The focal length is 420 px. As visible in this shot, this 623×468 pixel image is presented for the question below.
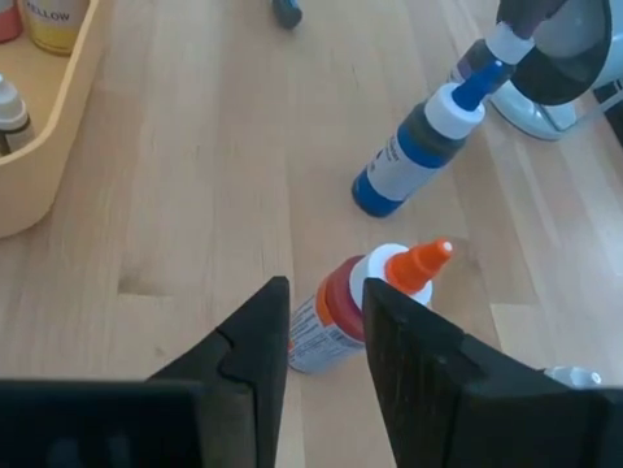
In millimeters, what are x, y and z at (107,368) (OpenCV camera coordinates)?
(-90, 59, 179)

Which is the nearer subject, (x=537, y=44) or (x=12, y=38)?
(x=12, y=38)

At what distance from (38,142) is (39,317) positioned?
83 millimetres

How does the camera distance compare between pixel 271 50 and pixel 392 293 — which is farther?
pixel 271 50

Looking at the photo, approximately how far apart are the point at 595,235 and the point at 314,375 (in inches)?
11.55

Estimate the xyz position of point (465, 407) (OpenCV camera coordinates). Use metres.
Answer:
(0.020, 0.023, 0.057)

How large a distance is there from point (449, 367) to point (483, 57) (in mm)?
188

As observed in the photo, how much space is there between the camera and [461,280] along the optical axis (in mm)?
289

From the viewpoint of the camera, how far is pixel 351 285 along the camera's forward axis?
6.30 inches

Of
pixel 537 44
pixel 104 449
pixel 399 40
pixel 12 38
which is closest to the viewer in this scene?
pixel 104 449

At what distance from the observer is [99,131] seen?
23.4cm

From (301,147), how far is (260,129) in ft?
0.101

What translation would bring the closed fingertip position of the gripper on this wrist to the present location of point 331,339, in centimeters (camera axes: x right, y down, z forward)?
(0.4, 2.5, 6.6)

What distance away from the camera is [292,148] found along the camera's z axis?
0.287 metres

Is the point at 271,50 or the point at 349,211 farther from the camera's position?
the point at 271,50

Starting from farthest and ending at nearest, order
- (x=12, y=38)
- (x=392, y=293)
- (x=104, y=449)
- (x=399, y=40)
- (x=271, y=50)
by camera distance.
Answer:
(x=399, y=40) > (x=271, y=50) > (x=12, y=38) > (x=392, y=293) > (x=104, y=449)

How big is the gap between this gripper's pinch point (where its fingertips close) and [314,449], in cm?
12.3

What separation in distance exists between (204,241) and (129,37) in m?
0.162

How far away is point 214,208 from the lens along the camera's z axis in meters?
0.240

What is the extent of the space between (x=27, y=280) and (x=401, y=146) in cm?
20.1

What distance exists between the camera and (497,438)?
0.050 meters

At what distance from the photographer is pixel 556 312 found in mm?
309

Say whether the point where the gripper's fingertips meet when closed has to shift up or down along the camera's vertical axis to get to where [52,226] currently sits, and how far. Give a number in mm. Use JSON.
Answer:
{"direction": "up", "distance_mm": 22}

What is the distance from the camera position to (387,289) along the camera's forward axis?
0.323 feet

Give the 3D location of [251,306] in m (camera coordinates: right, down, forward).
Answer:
(-0.013, 0.015, 0.086)

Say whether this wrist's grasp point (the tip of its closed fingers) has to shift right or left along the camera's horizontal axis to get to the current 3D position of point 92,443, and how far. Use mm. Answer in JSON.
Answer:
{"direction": "left", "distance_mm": 22}

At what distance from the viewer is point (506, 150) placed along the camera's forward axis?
38.1cm
